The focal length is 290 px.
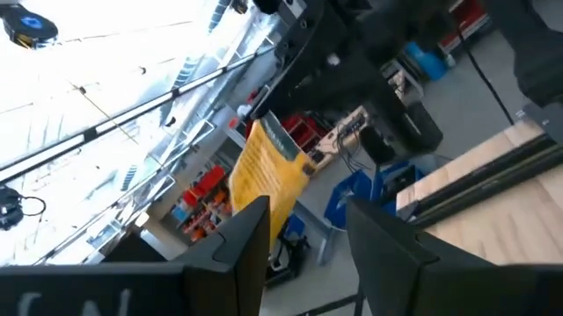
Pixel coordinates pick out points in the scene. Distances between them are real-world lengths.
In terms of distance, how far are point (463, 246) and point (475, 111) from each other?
99.39 inches

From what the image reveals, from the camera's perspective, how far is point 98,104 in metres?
3.63

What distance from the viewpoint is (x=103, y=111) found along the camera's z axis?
12.258 ft

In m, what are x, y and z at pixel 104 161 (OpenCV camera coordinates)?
(-2.823, 0.021, 4.442)

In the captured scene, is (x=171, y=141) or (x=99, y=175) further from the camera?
(x=171, y=141)

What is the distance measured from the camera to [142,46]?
3.74 m

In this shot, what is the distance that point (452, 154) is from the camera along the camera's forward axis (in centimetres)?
230.8

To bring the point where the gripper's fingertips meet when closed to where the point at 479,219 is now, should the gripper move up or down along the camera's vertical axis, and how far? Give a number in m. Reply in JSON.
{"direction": "down", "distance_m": 0.085}

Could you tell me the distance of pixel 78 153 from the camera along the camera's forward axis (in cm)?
396.3

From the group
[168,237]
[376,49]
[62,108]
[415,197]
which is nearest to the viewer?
[376,49]

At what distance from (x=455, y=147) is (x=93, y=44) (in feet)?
12.52

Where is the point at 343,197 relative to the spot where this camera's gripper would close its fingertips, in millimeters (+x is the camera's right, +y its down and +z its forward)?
(632, 374, 2959)

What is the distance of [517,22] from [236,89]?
513.7cm

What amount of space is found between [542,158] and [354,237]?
0.56 meters

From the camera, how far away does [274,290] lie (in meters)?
3.08

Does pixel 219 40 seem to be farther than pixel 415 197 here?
Yes

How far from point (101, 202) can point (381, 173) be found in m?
4.44

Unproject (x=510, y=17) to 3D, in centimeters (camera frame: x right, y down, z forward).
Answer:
(33.4, -21.2, 41.4)

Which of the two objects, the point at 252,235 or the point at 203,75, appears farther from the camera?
the point at 203,75

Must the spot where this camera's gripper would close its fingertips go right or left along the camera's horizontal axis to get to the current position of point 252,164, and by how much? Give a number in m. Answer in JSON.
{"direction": "left", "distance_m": 0.026}

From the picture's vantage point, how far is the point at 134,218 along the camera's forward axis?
482.4 cm

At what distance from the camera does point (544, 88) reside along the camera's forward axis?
41.3cm

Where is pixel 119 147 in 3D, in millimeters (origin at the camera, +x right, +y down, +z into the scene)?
(-2643, -219, 4542)

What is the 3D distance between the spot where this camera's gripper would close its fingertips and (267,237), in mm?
22

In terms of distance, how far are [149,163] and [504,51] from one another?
16.866ft

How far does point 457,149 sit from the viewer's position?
7.542 feet

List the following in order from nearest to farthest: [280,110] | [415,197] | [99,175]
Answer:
[280,110]
[415,197]
[99,175]
